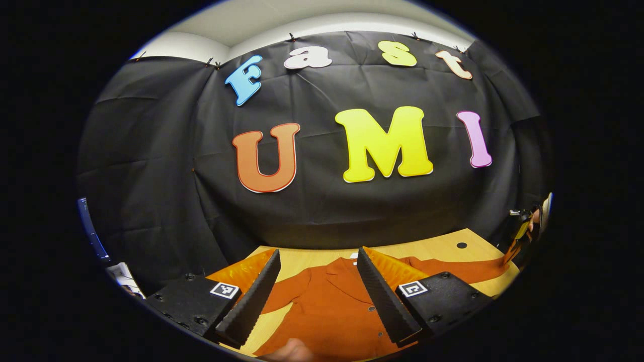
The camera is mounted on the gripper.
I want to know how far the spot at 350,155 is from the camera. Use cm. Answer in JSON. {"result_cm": 54.1}
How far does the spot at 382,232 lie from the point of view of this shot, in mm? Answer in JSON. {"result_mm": 585}
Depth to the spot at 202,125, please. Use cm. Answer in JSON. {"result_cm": 61.5}
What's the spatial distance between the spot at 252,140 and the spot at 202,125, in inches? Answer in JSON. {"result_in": 14.1}
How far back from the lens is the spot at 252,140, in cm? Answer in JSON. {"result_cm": 61.0}
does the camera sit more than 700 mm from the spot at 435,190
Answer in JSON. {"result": false}
